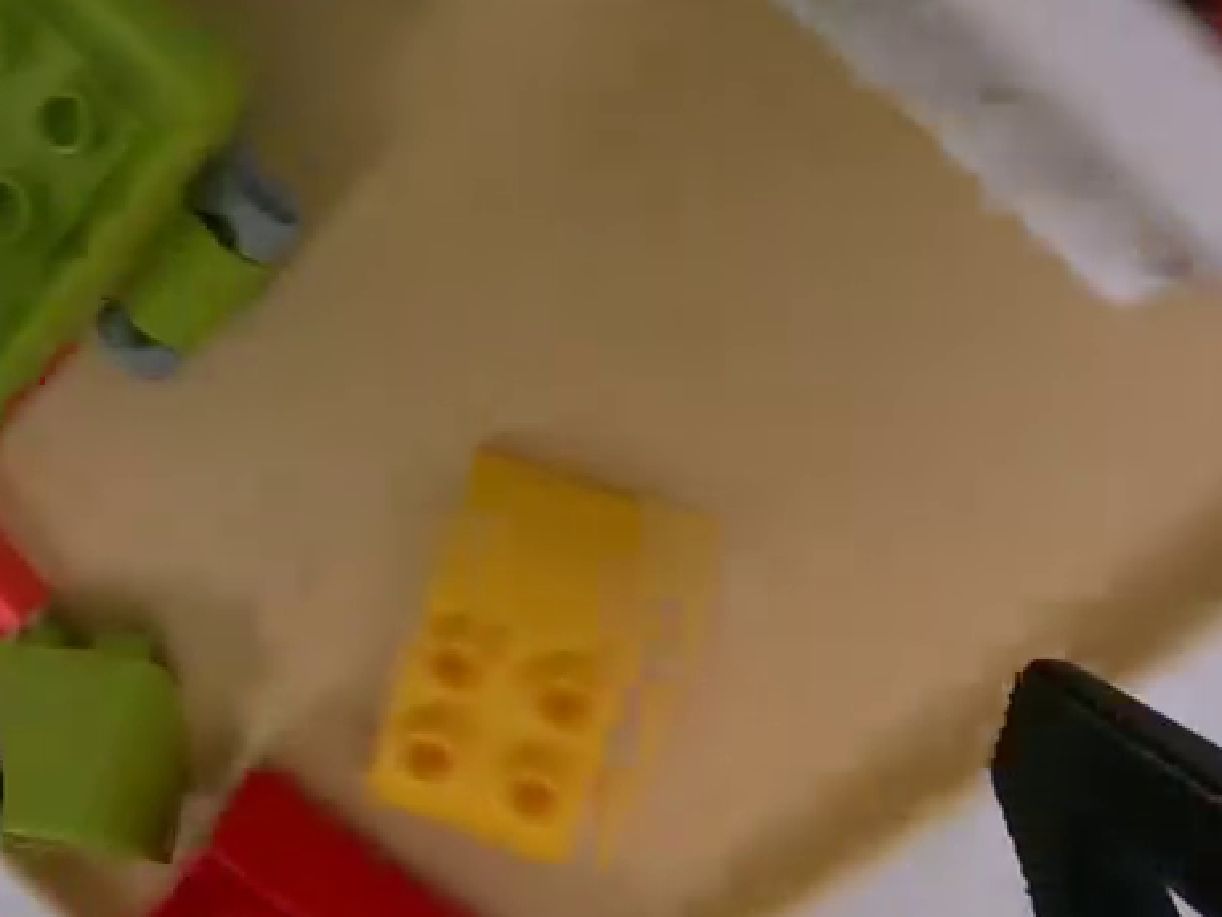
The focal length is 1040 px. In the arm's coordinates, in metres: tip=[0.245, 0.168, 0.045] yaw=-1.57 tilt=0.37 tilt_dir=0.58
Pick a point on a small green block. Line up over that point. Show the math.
Small green block: at (86, 745)
Spot straight below the gripper: (589, 509)
Offset right in the image ≈ -0.082 m
Offset up in the image ≈ -0.042 m
Image right, in the arm's axes = (cos(yaw), sin(yaw)) = (cos(-1.57), sin(-1.57)) = (0.001, -1.000)
Image up, in the arm's axes = (-sin(yaw), cos(yaw)) = (1.000, 0.001)
Move = offset right × image right + offset up × image up = -0.082 × (0.001, -1.000) + (-0.042) × (1.000, 0.001) = (-0.042, 0.082) m
New position = tip + move = (0.245, 0.168) + (-0.042, 0.082) = (0.203, 0.250) m
Distance to move = √((-0.042)² + 0.082²) = 0.092 m
Lined up to begin with (within 0.02 m)? 0.092 ≥ 0.02, so no
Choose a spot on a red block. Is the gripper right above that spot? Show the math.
Red block: at (314, 905)
Spot straight below the gripper: (589, 509)
Offset right in the image ≈ -0.045 m
Offset up in the image ≈ -0.069 m
Image right, in the arm's axes = (cos(yaw), sin(yaw)) = (cos(-1.57), sin(-1.57)) = (0.001, -1.000)
Image up, in the arm's axes = (-sin(yaw), cos(yaw)) = (1.000, 0.001)
Move = offset right × image right + offset up × image up = -0.045 × (0.001, -1.000) + (-0.069) × (1.000, 0.001) = (-0.069, 0.045) m
New position = tip + move = (0.245, 0.168) + (-0.069, 0.045) = (0.176, 0.213) m
Distance to move = √((-0.069)² + 0.045²) = 0.082 m
Lined up (within 0.02 m)? 0.082 ≥ 0.02, so no
